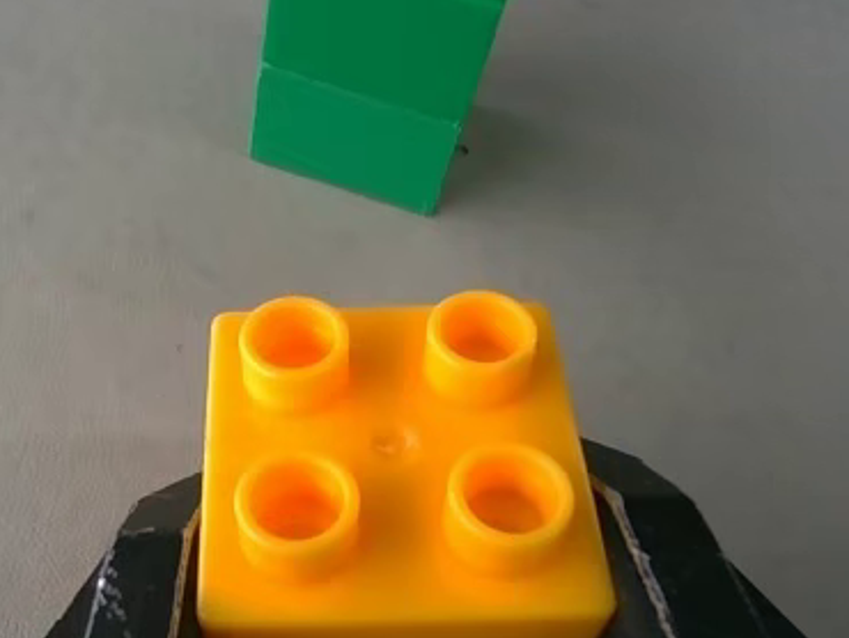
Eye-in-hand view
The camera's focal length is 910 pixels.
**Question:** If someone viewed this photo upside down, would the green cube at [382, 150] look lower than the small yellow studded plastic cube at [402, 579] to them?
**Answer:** yes

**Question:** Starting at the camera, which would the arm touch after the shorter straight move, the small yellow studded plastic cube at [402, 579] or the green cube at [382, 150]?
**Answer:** the small yellow studded plastic cube

